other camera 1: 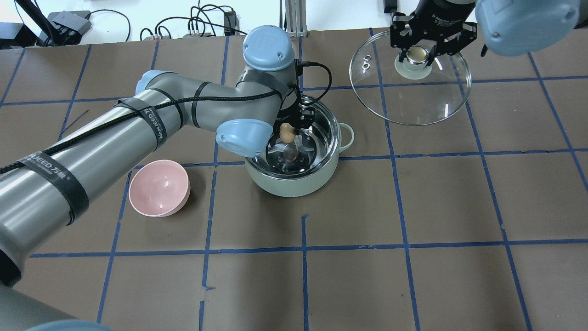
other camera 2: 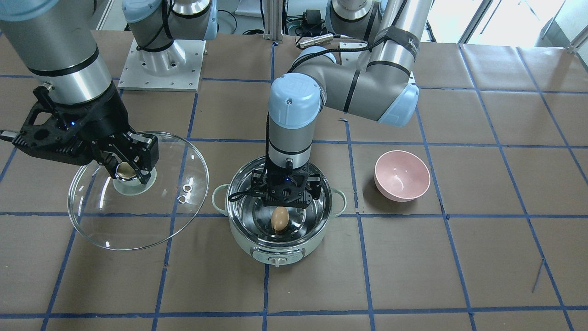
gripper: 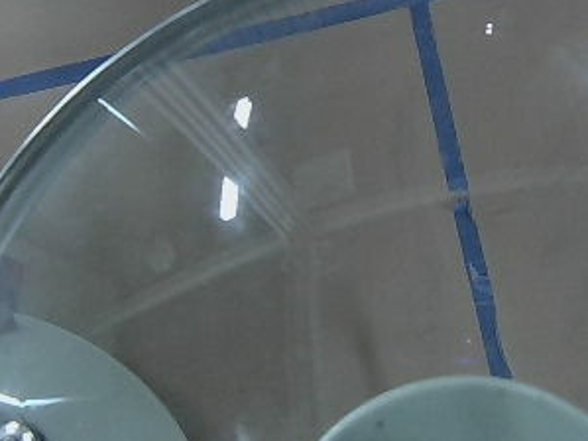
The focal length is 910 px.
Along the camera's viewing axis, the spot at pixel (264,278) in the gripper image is 436mm out.
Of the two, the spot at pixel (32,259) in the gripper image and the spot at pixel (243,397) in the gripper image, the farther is the spot at pixel (243,397) in the gripper image.
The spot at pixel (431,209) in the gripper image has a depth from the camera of 455mm.
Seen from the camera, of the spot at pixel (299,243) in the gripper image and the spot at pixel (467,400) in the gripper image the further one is the spot at pixel (299,243) in the gripper image.
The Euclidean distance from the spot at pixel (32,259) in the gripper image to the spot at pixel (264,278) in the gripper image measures 217mm.
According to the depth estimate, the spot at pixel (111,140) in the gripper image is 222mm from the camera.
